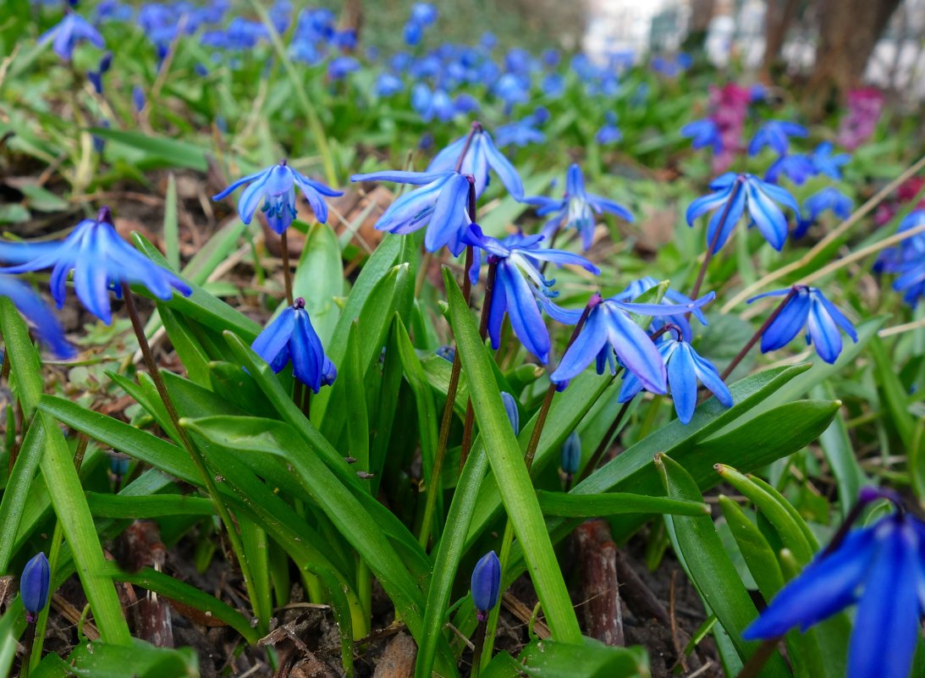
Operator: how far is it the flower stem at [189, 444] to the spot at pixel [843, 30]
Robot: 104.3 centimeters
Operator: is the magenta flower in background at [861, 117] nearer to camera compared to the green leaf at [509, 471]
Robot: No
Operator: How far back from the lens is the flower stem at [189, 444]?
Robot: 28.1 centimeters
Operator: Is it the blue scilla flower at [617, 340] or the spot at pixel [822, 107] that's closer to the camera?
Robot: The blue scilla flower at [617, 340]
